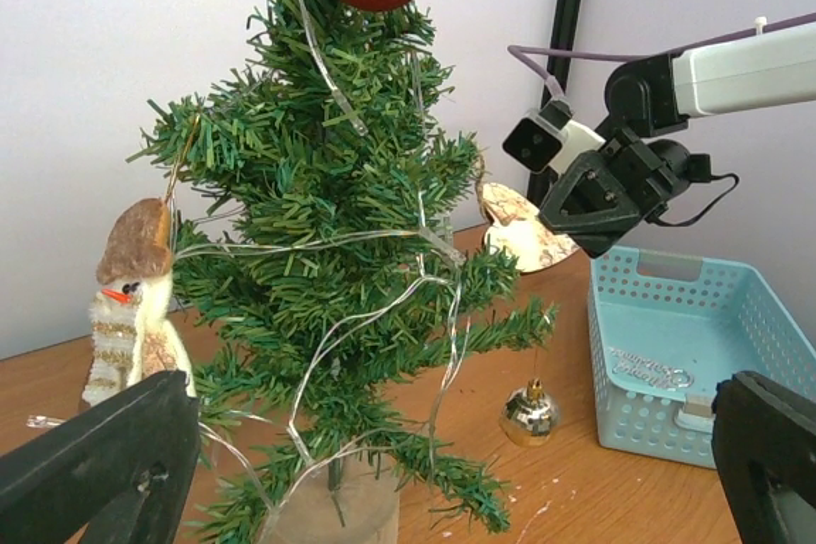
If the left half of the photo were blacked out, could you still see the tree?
No
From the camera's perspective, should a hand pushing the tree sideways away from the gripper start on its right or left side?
Right
